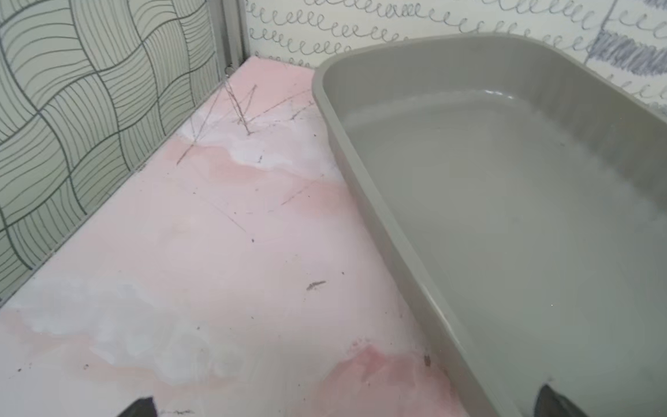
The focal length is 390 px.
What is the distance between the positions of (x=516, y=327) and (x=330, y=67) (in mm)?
231

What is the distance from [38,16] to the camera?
270 mm

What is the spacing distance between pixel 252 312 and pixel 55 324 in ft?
0.38

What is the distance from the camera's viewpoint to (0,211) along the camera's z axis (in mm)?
277

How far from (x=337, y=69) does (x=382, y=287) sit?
18.0 centimetres

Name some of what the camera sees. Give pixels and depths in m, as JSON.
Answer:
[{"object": "shallow grey plastic storage box", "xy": [612, 93], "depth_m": 0.322}]

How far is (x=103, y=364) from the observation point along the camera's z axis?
22.4 centimetres

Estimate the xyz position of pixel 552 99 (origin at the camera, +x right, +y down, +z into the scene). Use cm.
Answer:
(22.0, -10.3, 37.8)

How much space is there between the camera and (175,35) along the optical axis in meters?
0.40

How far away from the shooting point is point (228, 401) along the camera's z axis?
21.3 cm

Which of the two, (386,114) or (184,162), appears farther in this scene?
(386,114)

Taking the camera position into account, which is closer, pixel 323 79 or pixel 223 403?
pixel 223 403

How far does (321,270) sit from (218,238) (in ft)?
0.26

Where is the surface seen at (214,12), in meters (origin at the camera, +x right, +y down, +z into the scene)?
(-0.135, -0.210, 0.447)

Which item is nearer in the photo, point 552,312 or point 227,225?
point 552,312

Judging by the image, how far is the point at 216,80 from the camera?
0.50m

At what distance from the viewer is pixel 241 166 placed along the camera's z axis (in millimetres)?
336

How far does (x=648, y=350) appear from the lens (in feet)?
0.76
